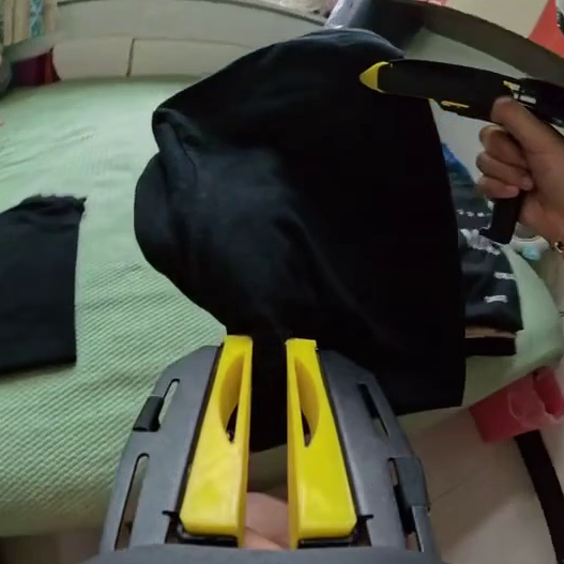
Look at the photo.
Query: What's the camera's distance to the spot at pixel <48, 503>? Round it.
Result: Depth: 27 cm.
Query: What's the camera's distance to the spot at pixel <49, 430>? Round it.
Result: Depth: 32 cm.
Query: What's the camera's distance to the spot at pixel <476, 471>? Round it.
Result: Depth: 109 cm.
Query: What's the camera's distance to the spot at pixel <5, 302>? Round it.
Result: Depth: 38 cm.
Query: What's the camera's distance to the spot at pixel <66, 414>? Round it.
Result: Depth: 34 cm.
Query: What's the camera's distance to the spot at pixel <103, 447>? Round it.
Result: Depth: 33 cm.
